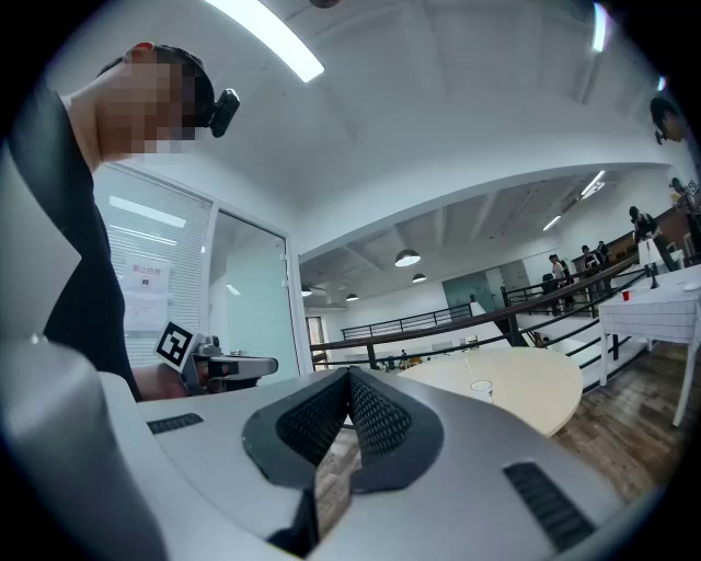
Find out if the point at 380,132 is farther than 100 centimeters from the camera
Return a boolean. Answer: True
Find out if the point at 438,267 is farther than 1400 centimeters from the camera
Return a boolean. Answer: False
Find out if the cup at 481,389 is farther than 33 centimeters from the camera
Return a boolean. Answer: True
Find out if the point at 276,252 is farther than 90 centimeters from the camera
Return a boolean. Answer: True
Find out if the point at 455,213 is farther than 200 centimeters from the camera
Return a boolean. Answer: True
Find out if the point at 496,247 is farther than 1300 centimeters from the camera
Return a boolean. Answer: False
